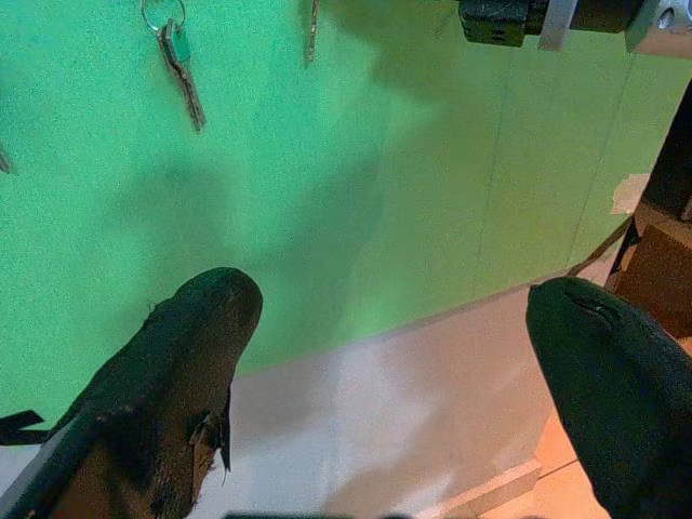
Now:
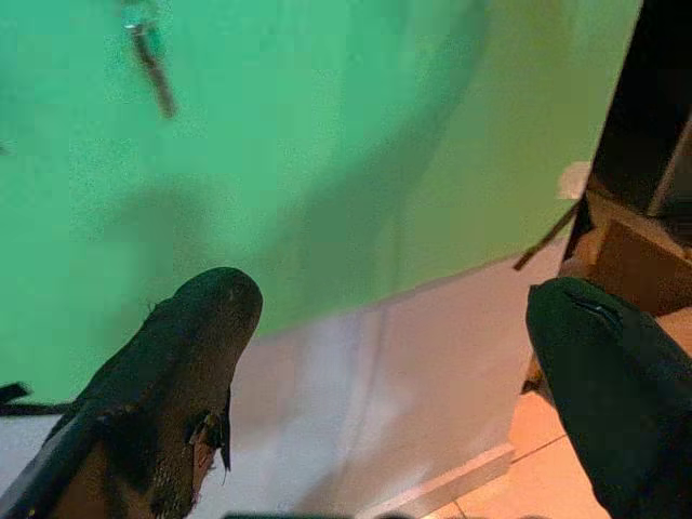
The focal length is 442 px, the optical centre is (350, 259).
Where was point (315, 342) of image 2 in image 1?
[343, 363]
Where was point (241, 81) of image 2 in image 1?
[277, 89]
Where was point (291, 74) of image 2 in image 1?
[332, 80]
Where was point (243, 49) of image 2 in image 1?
[281, 53]
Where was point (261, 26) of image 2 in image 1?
[301, 27]
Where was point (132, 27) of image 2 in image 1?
[157, 29]
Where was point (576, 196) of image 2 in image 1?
[630, 211]
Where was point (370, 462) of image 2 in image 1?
[392, 479]
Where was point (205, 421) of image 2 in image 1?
on the gripper
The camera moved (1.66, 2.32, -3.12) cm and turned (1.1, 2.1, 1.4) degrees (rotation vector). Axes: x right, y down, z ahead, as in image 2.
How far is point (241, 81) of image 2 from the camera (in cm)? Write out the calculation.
In image 1: (277, 89)
Lens distortion: small
With the camera's turn undone = (277, 89) rotated by (-1.1, -2.1, -1.4) degrees = (257, 100)
Shift in y = 100 − 81 = 19 px
Pixels from centre = 100 − 259 = -159 px
Depth = (focal length × move down − pixels from centre × move ahead) / shift = (442 × 2.32 − (-159) × (-3.12)) / 19 = (1025.44 − 496.08) / 19 = 529.36 / 19 = 27.9 cm
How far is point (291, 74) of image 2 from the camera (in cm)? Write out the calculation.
In image 1: (332, 80)
Lens distortion: small
With the camera's turn undone = (332, 80) rotated by (-1.1, -2.1, -1.4) degrees = (312, 90)
Shift in x = 312 − 291 = 21 px
Pixels from centre = 312 − 350 = -38 px
Depth = (focal length × move right − pixels from centre × move ahead) / shift = (442 × 1.66 − (-38) × (-3.12)) / 21 = (733.72 − 118.56) / 21 = 615.16 / 21 = 29.3 cm
